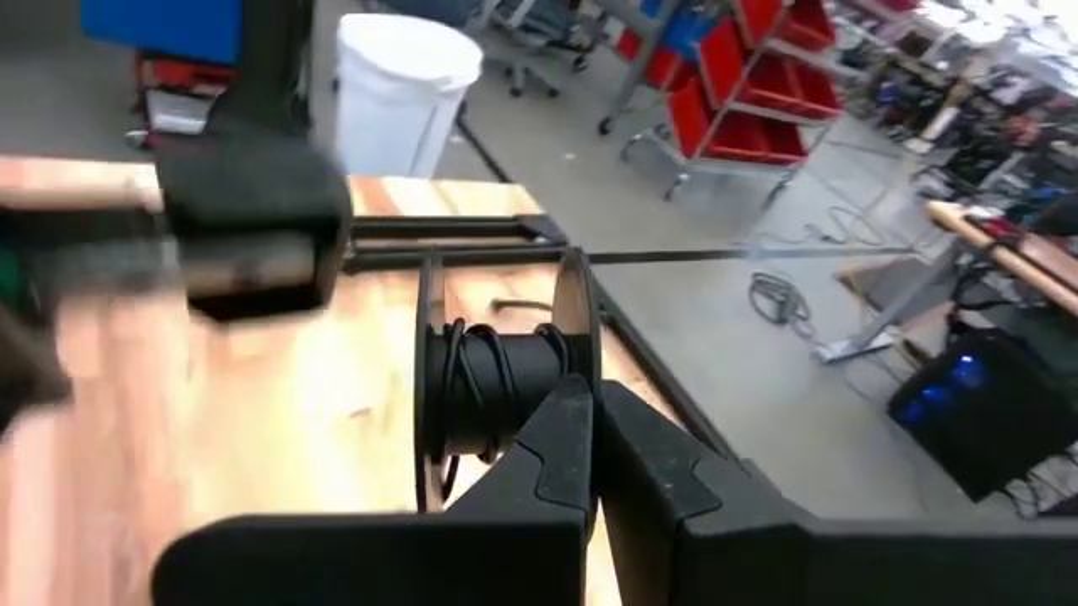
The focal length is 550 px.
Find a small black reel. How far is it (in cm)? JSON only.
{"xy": [489, 372], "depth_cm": 12.2}
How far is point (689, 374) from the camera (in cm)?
201.2
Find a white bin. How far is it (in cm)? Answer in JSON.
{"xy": [410, 61], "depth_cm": 153.1}
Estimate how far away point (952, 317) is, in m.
2.231
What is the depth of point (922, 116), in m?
4.812
